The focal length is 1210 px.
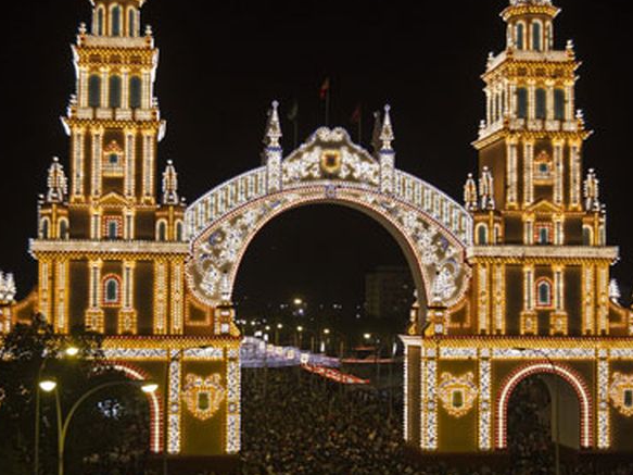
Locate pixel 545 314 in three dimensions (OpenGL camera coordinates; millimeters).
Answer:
(9539, -3209, -50414)

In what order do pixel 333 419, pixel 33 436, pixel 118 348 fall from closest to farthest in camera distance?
pixel 33 436 < pixel 118 348 < pixel 333 419

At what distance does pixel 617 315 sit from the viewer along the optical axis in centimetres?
5115

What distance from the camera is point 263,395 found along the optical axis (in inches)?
2807

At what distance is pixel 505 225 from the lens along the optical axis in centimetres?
5071

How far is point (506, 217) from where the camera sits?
50.7 m

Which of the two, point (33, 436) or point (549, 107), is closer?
point (33, 436)

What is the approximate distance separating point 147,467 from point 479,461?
13.4m

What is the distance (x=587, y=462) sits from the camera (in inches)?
1936

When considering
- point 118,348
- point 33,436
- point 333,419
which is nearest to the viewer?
point 33,436

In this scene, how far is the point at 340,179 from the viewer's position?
5013 centimetres

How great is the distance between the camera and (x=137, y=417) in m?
55.5

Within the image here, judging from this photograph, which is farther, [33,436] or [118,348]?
[118,348]

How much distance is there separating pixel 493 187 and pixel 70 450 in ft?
79.2

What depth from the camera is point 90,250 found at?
4704 cm

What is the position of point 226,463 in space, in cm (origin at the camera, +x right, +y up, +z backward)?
(-353, -883, -4721)

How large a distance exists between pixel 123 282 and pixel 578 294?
62.0 feet

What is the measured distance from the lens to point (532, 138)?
50.6 metres

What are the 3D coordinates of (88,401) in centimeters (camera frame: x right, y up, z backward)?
(-738, -530, -3897)

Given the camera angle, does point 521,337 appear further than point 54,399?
Yes

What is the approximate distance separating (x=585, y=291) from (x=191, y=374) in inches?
661

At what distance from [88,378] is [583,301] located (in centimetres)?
2193

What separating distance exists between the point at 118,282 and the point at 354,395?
30.0 m
